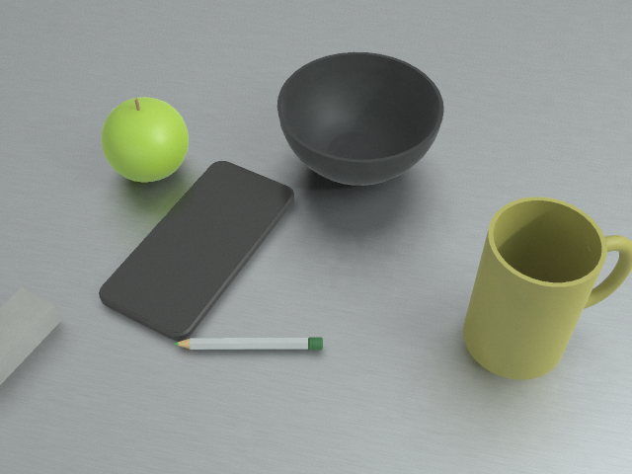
dist the pencil at (x=253, y=343) to the phone at (x=197, y=250)? Use cm. A rough figure will do.

9 cm

The phone at (x=197, y=250) — depth? Use cm. A rough figure will do.

59 cm

Work out how much farther the bowl at (x=359, y=117) lies from the camera than the pencil at (x=253, y=343) does. Use cm. A rough figure will do.

14 cm

